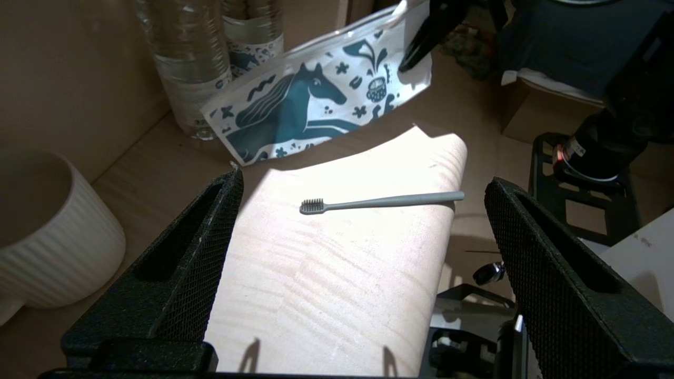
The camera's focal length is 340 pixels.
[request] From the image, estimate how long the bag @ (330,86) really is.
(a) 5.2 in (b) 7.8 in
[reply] (b)
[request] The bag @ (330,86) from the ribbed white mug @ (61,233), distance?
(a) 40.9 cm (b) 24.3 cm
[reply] (b)
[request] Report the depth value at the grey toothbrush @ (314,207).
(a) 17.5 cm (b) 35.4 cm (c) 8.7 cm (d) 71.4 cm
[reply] (b)
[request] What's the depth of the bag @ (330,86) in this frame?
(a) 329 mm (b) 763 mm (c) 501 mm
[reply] (a)
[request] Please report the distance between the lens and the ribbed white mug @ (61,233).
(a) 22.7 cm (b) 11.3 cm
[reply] (a)
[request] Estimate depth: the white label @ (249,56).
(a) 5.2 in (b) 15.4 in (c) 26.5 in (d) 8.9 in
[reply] (b)
